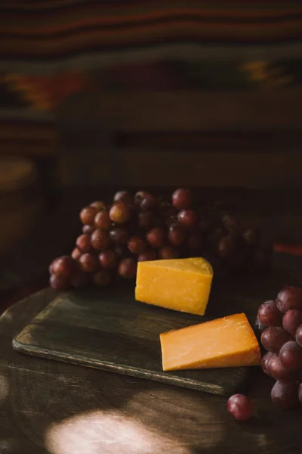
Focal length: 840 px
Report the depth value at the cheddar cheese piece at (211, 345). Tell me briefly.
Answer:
25.5 inches, roughly.
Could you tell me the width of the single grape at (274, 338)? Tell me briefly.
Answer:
Best guess: 0.8 inches.
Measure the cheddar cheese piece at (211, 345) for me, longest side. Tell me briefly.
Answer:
Estimated 2.9 inches.
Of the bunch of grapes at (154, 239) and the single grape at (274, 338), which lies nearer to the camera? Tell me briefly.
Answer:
That's the single grape.
